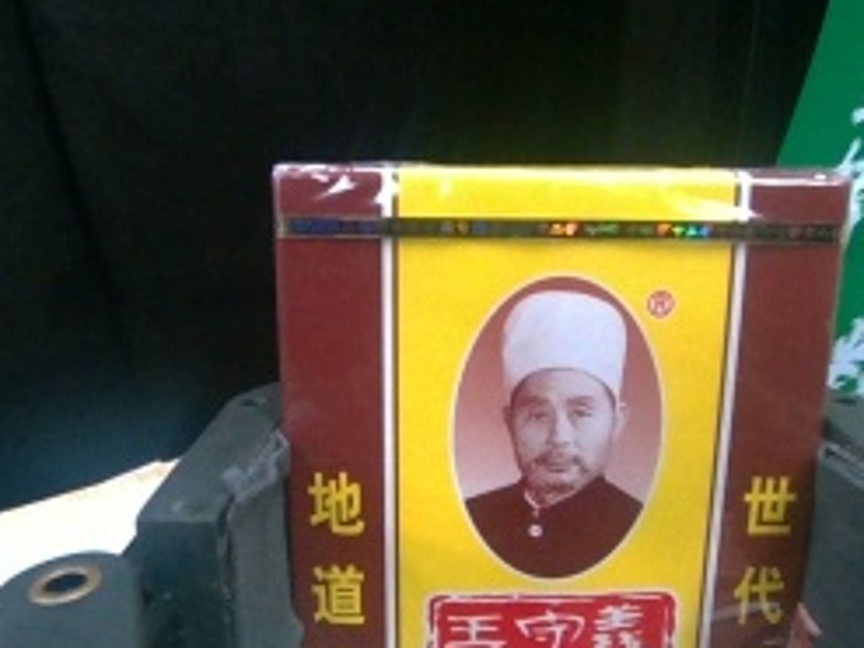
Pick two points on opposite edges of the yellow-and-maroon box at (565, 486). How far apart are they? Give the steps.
Real size ~ 5.7 cm
Edge pixels: (292, 486), (809, 486)
Size in the image = 809 - 292 = 517 px
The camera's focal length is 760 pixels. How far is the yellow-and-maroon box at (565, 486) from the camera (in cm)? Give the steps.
Depth = focal length * real size / size in the image = 760 * 5.7 / 517 = 8.4 cm
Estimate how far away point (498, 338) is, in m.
0.079
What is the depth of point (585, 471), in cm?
8.4
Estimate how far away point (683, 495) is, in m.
0.084
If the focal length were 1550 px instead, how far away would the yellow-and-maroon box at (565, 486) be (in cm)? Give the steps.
Depth = focal length * real size / size in the image = 1550 * 5.7 / 517 = 17.1 cm
